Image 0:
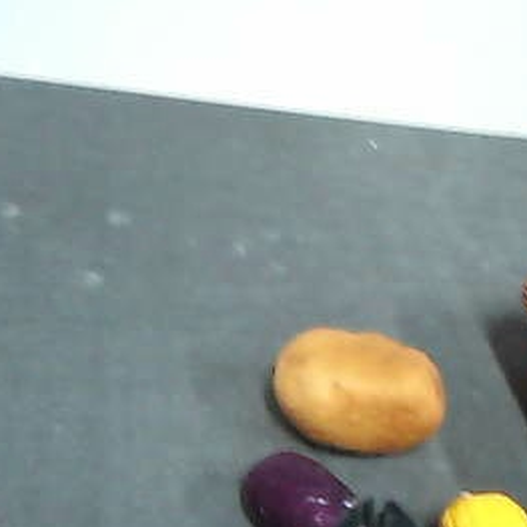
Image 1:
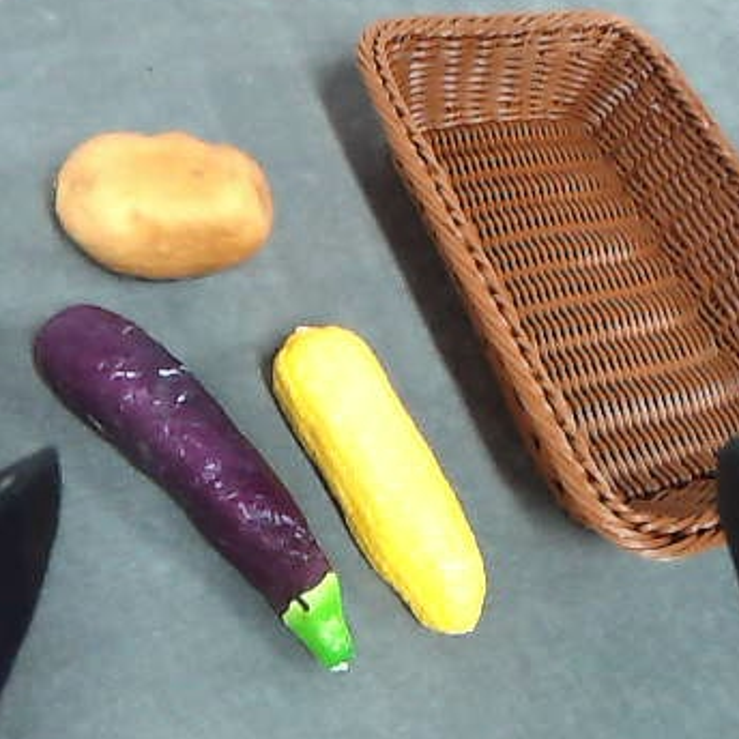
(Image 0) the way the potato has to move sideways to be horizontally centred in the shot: left.
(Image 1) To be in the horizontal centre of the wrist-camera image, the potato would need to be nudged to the right.
